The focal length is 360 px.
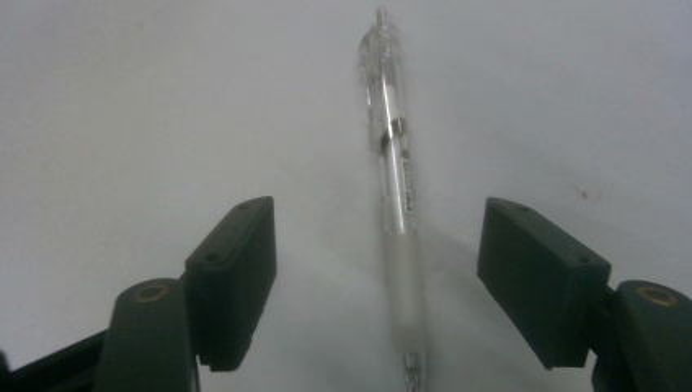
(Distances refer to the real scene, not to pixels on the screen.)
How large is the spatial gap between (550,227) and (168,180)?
0.143m

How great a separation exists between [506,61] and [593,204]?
0.066 meters

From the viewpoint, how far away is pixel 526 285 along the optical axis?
3.06 inches

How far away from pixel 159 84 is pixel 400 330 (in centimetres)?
15.2

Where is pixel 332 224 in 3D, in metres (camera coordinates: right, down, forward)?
(-0.005, 0.011, 0.138)

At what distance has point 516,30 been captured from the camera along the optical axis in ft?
0.487

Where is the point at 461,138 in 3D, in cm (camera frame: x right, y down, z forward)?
(4.6, -2.3, 14.0)

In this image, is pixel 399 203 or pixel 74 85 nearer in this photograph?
pixel 399 203

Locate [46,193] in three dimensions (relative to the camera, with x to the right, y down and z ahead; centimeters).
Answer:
(-13.5, -0.1, 15.9)

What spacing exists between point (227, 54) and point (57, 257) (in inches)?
4.54

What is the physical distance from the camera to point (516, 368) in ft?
0.386

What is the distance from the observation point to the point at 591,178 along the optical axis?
0.129 m

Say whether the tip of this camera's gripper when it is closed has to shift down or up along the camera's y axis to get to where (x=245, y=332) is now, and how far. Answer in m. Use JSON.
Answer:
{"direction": "down", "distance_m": 0.022}

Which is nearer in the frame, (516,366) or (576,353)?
(576,353)

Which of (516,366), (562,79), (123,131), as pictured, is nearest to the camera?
(516,366)

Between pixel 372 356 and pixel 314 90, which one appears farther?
pixel 314 90

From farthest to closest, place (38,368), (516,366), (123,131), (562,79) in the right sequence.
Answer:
(123,131), (562,79), (516,366), (38,368)

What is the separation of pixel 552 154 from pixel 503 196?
2.5cm

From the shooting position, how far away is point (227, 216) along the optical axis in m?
0.088

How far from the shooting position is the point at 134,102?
165 mm

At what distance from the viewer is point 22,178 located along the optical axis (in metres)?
0.163

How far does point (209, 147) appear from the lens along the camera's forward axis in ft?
0.505

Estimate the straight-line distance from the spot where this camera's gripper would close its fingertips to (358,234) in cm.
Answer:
2.5

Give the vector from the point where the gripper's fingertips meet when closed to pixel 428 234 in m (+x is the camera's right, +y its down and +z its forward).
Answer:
(0.022, 0.008, 0.020)

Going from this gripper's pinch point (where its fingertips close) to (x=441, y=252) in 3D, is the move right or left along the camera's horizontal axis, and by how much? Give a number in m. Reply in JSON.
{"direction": "right", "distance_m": 0.026}

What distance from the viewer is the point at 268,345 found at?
13.0cm

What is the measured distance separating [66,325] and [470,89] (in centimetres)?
19.0
